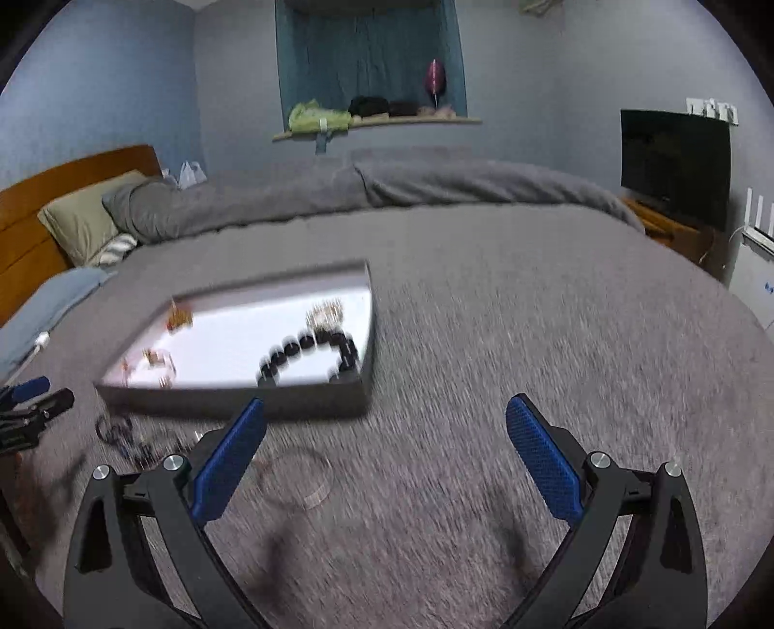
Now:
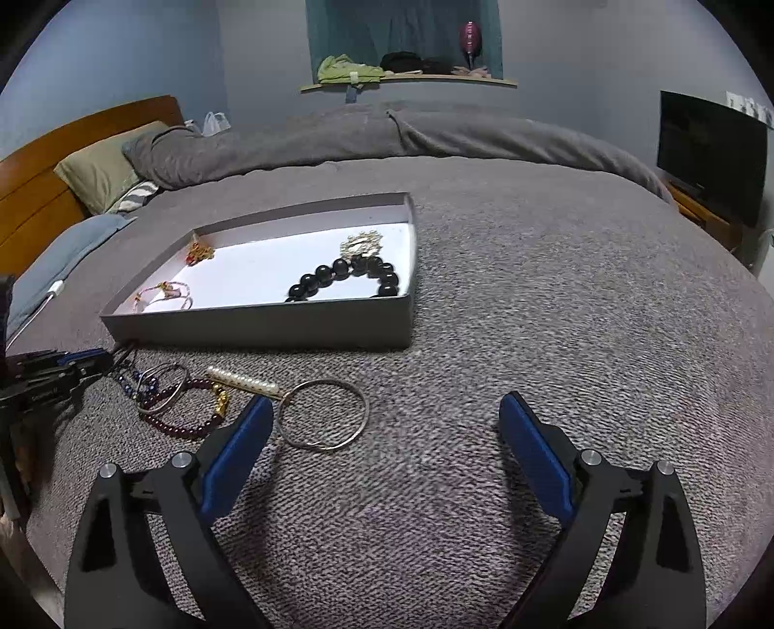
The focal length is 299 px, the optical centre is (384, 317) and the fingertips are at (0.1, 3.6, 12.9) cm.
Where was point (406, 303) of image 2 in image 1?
[361, 379]
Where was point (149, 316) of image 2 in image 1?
[138, 389]
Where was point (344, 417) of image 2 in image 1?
[313, 481]
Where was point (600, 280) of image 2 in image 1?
[552, 329]
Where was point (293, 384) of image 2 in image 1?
[270, 453]
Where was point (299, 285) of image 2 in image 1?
[269, 360]
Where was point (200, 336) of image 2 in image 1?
[183, 406]
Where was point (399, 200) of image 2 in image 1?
[360, 268]
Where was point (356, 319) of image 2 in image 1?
[318, 396]
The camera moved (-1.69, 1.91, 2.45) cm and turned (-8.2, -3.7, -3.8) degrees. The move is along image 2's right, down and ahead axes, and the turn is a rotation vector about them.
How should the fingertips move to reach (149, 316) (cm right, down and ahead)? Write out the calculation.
Same point in image 1: (138, 389)
Lens distortion: too large to triangulate
Estimated depth ≈ 17.3 cm
Right of the camera ≈ -17.7 cm
Down from the camera ≈ -0.1 cm
Offset = (right, down, depth) - fingertips = (-17.7, -0.1, 17.3) - (0.1, 3.6, 12.9) = (-17.8, -3.7, 4.4) cm
Between the fingers? no
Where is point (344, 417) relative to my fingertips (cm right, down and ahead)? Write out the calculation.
Same point in image 1: (313, 481)
Lens distortion: too large to triangulate
Estimated depth ≈ 13.6 cm
Right of the camera ≈ -1.9 cm
Down from the camera ≈ 4.8 cm
Offset = (right, down, depth) - fingertips = (-1.9, 4.8, 13.6) - (0.1, 3.6, 12.9) = (-2.0, 1.2, 0.7) cm
Between the fingers? maybe
